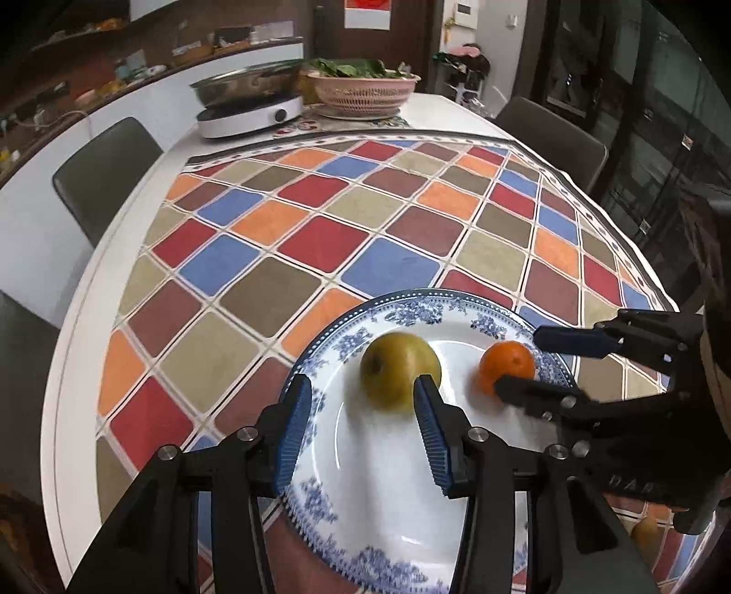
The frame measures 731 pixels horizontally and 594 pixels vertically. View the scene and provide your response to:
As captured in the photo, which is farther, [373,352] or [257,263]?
[257,263]

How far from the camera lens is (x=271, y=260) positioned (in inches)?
9.97

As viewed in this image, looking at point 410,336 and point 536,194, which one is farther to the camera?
point 536,194

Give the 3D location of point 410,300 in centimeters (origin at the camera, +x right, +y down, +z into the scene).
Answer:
(3.6, -0.7, 21.2)

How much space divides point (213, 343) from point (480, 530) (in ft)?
0.706

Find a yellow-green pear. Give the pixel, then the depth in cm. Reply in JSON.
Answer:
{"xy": [400, 371], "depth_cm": 14.7}

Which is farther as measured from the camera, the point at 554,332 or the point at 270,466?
the point at 554,332

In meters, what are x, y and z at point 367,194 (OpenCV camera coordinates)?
(0.006, -0.140, 0.321)

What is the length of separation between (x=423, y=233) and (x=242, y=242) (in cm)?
19.0

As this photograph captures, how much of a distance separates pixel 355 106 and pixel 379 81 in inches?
3.18

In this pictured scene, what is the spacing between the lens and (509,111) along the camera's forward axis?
58.2 cm

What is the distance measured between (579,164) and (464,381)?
2.106 feet

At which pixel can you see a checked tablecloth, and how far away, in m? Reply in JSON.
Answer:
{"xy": [366, 229], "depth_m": 0.282}

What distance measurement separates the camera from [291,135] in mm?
458

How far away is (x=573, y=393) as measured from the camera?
0.096 m

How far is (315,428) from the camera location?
160mm

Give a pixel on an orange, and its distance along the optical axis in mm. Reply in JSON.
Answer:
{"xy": [507, 367], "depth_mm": 161}

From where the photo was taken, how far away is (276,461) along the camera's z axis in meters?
0.069

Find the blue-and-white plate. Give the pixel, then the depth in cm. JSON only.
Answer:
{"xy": [402, 512], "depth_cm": 13.5}

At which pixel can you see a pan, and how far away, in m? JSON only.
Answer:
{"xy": [247, 84], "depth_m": 0.376}

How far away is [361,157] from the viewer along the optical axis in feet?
1.271

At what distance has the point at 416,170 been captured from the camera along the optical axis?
367mm
